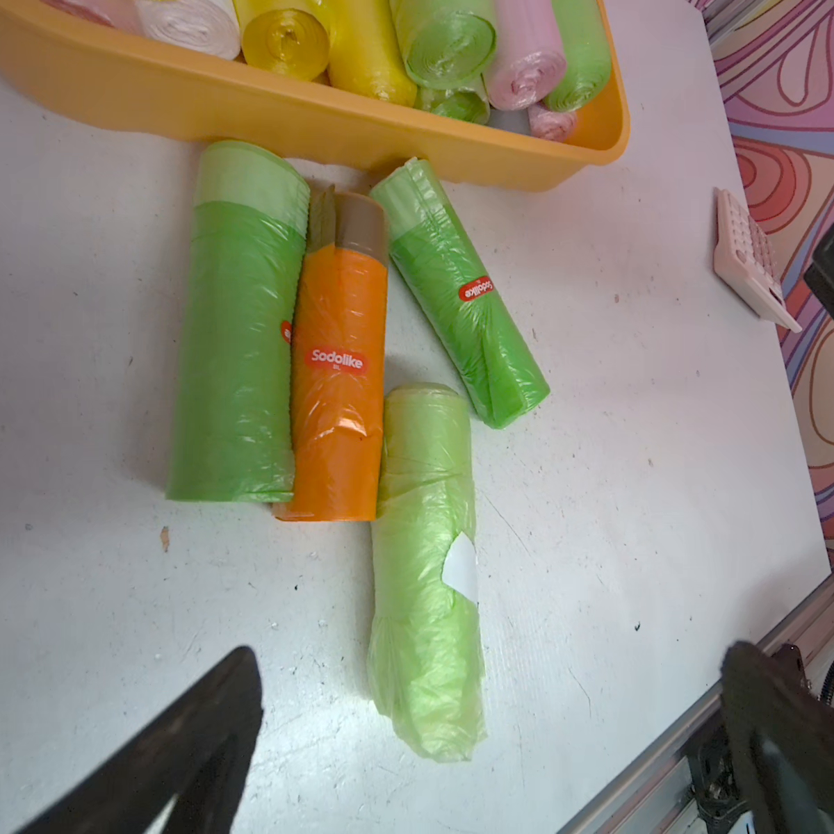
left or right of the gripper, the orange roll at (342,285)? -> Left
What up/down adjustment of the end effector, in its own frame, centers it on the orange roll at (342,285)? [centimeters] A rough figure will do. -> 4 centimeters up
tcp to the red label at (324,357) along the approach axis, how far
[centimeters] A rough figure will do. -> 13 centimeters
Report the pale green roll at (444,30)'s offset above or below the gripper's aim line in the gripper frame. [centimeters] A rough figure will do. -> 14 centimeters up
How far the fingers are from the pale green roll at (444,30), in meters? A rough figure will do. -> 0.25 meters
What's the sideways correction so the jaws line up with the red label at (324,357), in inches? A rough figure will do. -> 3 inches to the left
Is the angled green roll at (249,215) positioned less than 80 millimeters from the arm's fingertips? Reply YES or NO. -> NO
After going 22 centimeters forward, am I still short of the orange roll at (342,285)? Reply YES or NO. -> NO
